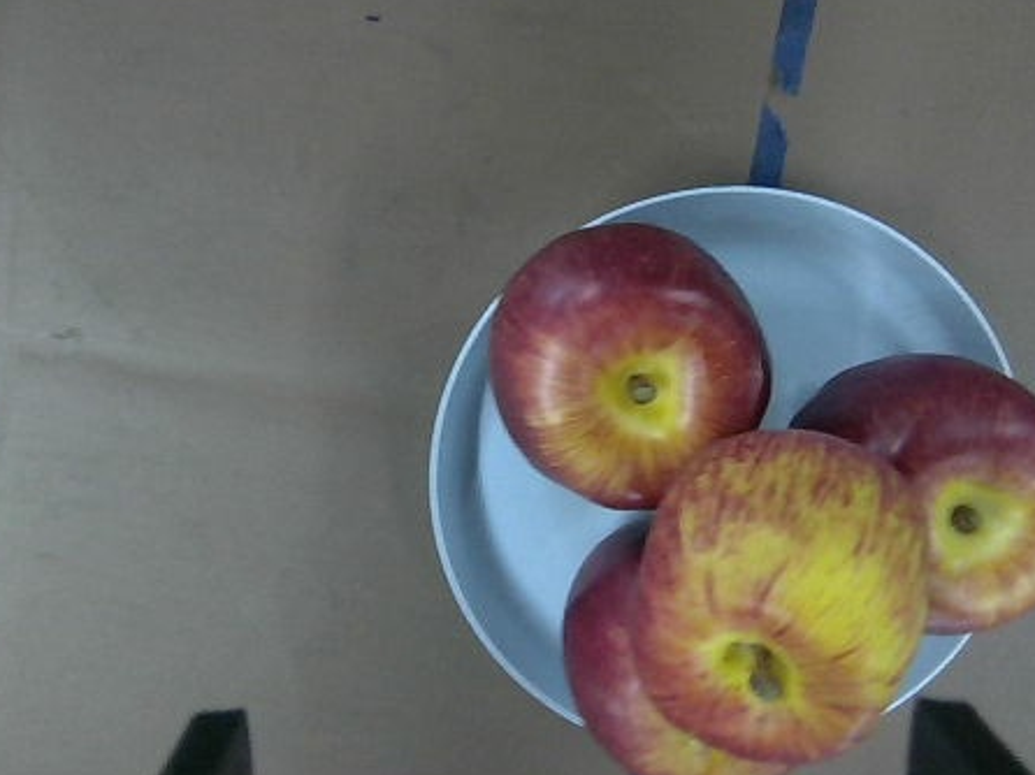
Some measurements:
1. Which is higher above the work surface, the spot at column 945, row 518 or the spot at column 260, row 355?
It's the spot at column 945, row 518.
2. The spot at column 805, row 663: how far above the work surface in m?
It's 0.12 m up.
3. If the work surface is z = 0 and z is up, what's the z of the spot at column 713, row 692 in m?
Its height is 0.12 m.
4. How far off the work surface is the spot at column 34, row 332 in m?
It's 0.00 m up.
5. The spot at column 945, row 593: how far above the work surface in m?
It's 0.07 m up.
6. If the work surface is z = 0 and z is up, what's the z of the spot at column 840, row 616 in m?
Its height is 0.13 m.
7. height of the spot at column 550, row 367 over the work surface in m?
Its height is 0.07 m.
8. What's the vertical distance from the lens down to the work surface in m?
The camera is at 0.34 m.
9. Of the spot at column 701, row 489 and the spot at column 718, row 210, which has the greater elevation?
The spot at column 701, row 489 is higher.
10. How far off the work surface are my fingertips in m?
The drop is 0.19 m.
